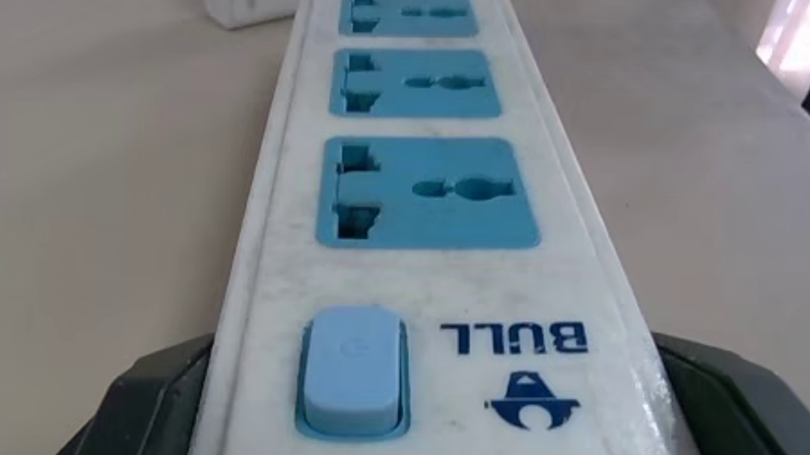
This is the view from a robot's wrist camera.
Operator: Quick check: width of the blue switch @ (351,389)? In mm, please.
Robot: 12mm.
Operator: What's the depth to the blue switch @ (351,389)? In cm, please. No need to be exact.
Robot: 8cm.
